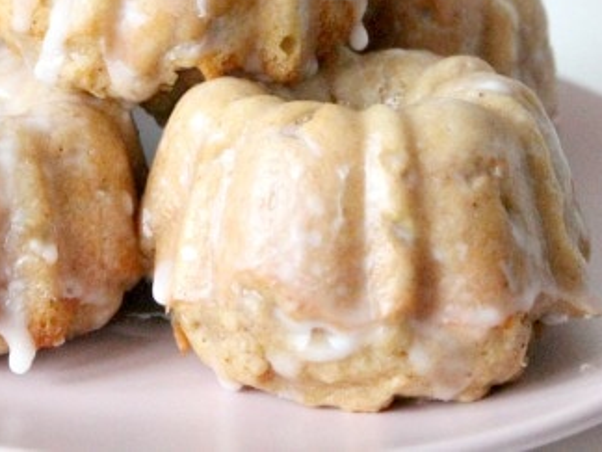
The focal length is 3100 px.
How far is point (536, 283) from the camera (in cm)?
48.1
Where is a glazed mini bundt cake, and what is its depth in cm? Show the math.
Pixel: (365, 229)
Edges: (142, 229), (584, 229)
Size in the image = 584 - 142 = 442 px
Actual size ~ 6.8 cm
Depth = focal length * actual size / size in the image = 3100 * 6.8 / 442 = 47.7 cm
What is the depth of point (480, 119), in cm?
48.3
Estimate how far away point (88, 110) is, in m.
0.508
